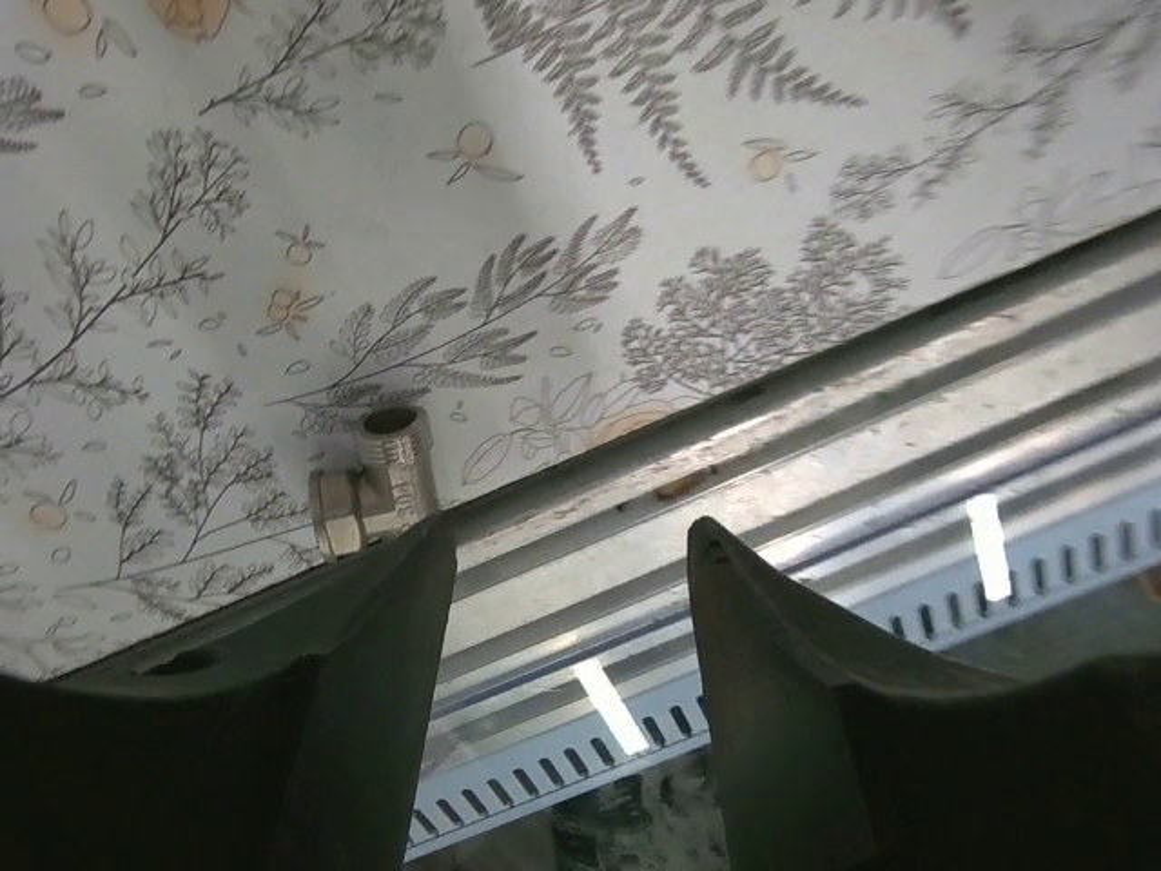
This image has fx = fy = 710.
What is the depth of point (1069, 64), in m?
0.18
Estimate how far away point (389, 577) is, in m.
0.11
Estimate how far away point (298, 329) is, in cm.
18.4
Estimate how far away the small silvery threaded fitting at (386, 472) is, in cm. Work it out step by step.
Actual size ≈ 3.3 cm
Endpoints: (311, 503), (430, 454)
Size in the image = √((430 − 311)² + (503 − 454)²) = 129 px
Depth = focal length × actual size ÷ size in the image = 710 × 3.3 ÷ 129 = 18.2 cm
